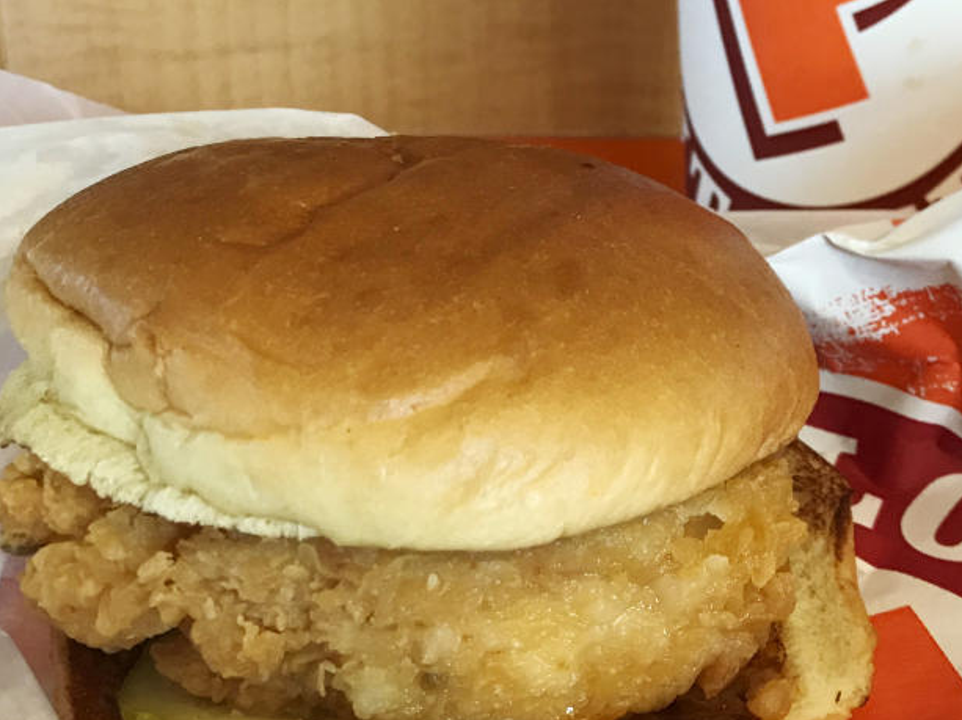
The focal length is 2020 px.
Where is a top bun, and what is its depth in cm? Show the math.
Pixel: (396, 341)
Endpoints: (16, 330), (812, 353)
Size in pixels = sqrt((812 - 16)^2 + (353 - 330)^2) = 796 px
Physical size: about 10.4 cm
Depth = focal length * physical size / size in pixels = 2020 * 10.4 / 796 = 26.4 cm
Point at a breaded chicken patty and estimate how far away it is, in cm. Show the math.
Pixel: (430, 612)
Endpoints: (27, 595), (774, 625)
Size in pixels = sqrt((774 - 27)^2 + (625 - 595)^2) = 748 px
Physical size: about 9.9 cm
Depth = focal length * physical size / size in pixels = 2020 * 9.9 / 748 = 26.7 cm
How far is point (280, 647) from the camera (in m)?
0.264
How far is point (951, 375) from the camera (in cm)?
33.1
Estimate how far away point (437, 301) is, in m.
0.259
